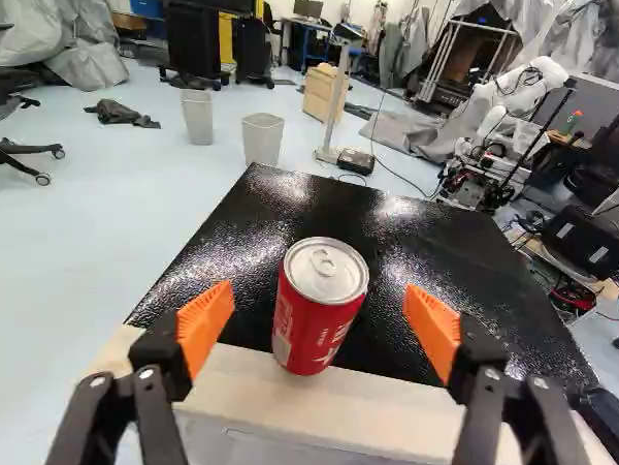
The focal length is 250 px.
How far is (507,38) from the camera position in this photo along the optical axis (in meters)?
3.397

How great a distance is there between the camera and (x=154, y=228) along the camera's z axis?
1418mm

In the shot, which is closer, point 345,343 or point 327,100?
point 345,343

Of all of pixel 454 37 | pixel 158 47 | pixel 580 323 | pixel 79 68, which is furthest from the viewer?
pixel 158 47

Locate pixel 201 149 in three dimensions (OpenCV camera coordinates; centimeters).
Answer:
(-95.4, -73.4, 225.9)

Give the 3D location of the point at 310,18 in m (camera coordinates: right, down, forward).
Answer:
(0.015, -4.575, 5.344)

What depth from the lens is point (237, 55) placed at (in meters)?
4.190

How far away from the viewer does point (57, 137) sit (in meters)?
2.036

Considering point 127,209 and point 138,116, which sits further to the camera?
point 138,116

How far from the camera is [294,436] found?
0.177 m

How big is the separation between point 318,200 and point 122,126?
2751mm

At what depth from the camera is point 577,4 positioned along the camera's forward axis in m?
2.023

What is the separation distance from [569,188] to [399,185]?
4.363 ft

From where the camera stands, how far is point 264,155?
6.683 feet

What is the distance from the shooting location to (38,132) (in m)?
2.061

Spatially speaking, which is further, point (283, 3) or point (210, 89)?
point (283, 3)

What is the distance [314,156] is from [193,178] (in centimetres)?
117.8

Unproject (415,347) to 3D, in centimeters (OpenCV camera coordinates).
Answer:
(6.0, 6.5, 13.5)

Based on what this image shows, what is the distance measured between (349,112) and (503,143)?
2.646 m

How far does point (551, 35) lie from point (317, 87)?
8.215 ft

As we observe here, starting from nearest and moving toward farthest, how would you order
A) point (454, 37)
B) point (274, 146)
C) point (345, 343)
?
point (345, 343) < point (274, 146) < point (454, 37)

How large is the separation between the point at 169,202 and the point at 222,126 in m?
1.466

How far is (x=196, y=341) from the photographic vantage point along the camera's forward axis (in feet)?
0.401
